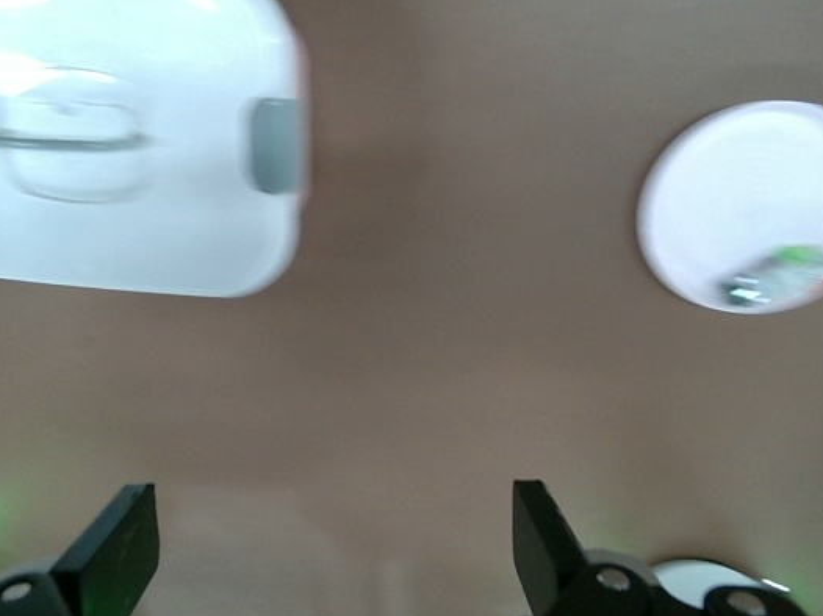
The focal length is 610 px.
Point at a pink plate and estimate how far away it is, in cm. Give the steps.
Position in the image: (698, 210)
Edges: (754, 103), (754, 315)
Span in the image = 315 - 103 = 212 px
True span ≈ 18.4 cm
Depth = focal length * true span / span in the image = 610 * 18.4 / 212 = 52.9 cm
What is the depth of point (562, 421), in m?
0.630
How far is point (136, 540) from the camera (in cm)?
13.7
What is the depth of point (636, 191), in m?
0.542
